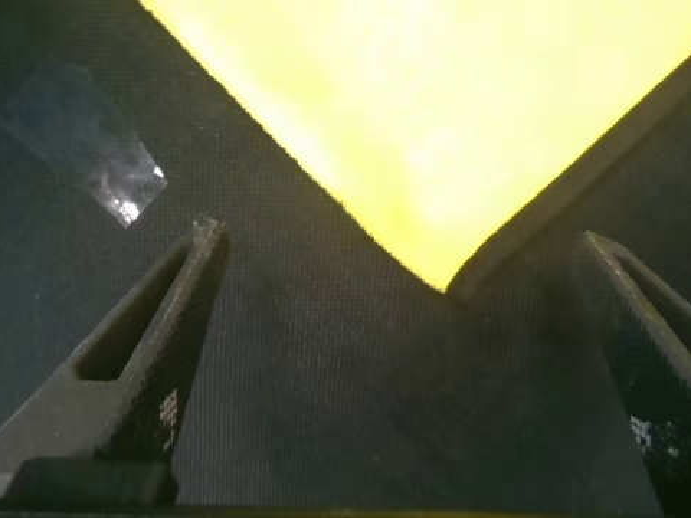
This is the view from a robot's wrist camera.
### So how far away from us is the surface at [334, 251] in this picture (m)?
0.164 metres

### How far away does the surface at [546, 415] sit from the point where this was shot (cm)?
16.7 centimetres

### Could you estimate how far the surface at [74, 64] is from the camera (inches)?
6.3 inches

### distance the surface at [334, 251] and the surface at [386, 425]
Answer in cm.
6.8 centimetres

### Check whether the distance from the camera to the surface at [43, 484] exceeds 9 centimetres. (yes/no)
No

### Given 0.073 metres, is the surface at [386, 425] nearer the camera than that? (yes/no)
No

